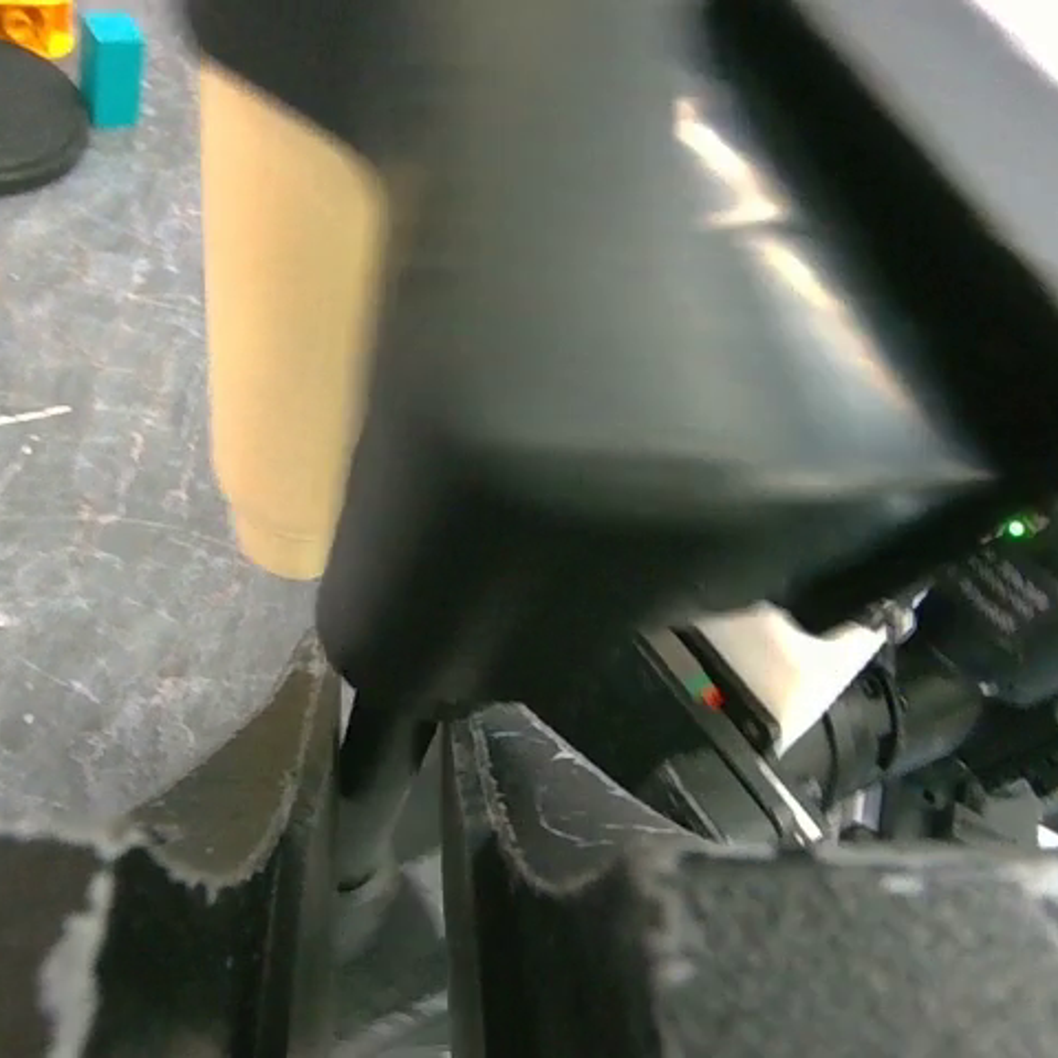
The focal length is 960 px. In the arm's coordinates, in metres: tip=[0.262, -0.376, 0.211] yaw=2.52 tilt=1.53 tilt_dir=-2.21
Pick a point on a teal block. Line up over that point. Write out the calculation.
Teal block: pixel (111, 78)
Going straight down, the gripper lands at: (237, 951)
Error right in the picture ≈ -0.109 m
Error up in the picture ≈ 0.401 m
Picture right, in the arm's axes = (cos(yaw), sin(yaw)) = (cos(2.52), sin(2.52)) = (-0.813, 0.582)
Picture up, in the arm's axes = (-sin(yaw), cos(yaw)) = (-0.582, -0.813)
Move = error right × picture right + error up × picture up = -0.109 × (-0.813, 0.582) + 0.401 × (-0.582, -0.813) = (-0.145, -0.389) m
Target = tip + move = (0.262, -0.376) + (-0.145, -0.389) = (0.117, -0.765) m
Distance to move = √((-0.145)² + (-0.389)²) = 0.415 m
Lined up before the move (within 0.02 m)? 0.415 ≥ 0.02, so no
